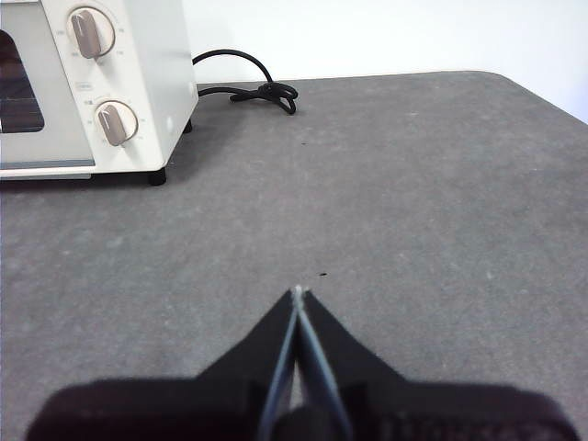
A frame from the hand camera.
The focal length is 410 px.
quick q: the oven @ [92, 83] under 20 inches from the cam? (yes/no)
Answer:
yes
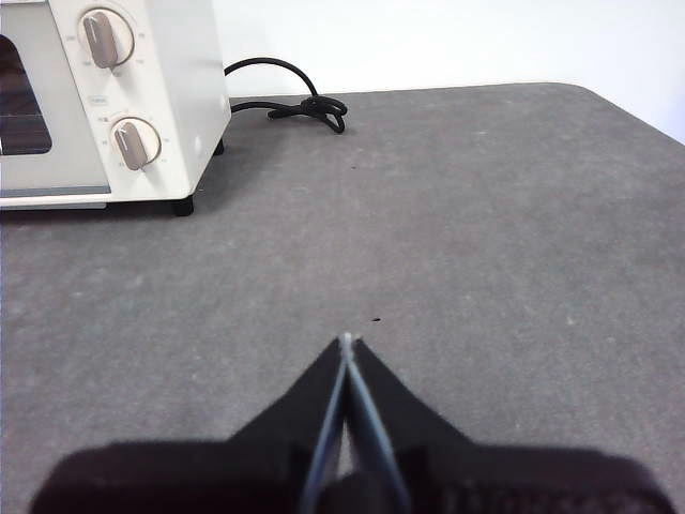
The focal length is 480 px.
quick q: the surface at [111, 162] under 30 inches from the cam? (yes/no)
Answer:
yes
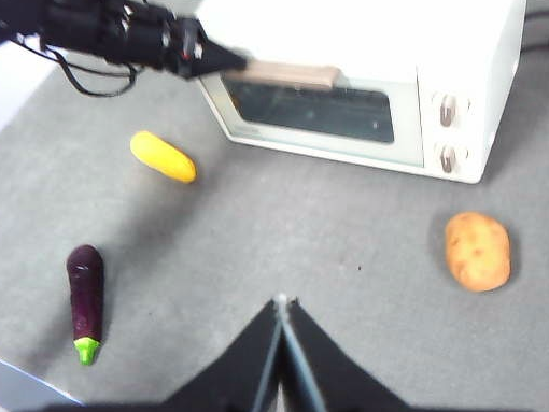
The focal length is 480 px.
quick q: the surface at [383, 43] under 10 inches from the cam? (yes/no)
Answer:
no
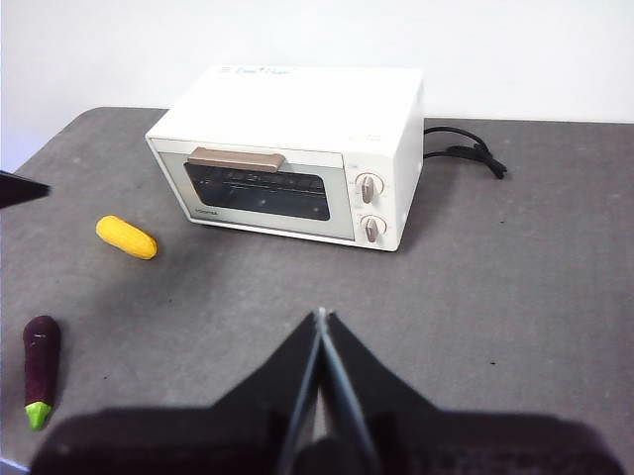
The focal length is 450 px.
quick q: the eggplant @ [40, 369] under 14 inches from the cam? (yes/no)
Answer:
no
